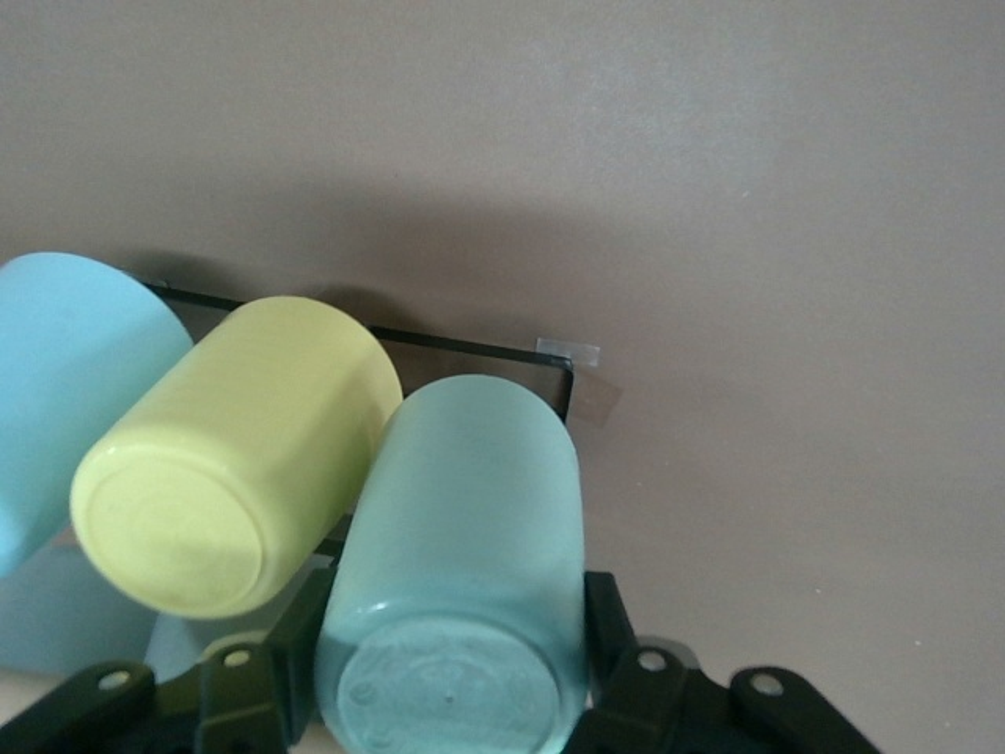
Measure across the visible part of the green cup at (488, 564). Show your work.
Actual size ~ 5.8 cm
Edge pixels: (338, 564), (583, 564)
Size in pixels = 583 - 338 = 245 px
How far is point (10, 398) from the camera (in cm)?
16.5
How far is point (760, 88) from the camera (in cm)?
25.2
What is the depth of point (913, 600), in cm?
33.3
